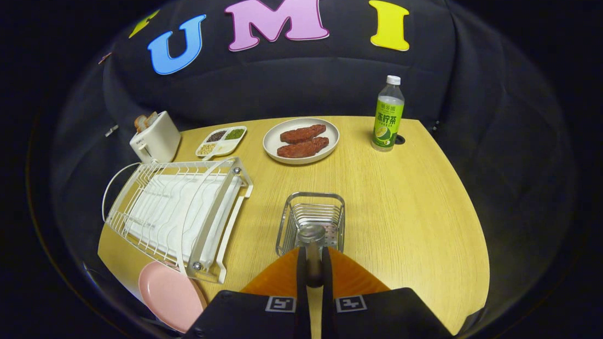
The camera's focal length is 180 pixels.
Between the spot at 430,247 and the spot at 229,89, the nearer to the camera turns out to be the spot at 430,247.
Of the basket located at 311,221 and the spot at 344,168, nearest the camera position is the basket located at 311,221.
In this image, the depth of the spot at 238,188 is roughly 35.2 centimetres.
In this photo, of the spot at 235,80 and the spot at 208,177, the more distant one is the spot at 235,80.
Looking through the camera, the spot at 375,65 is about 50.3 centimetres away.
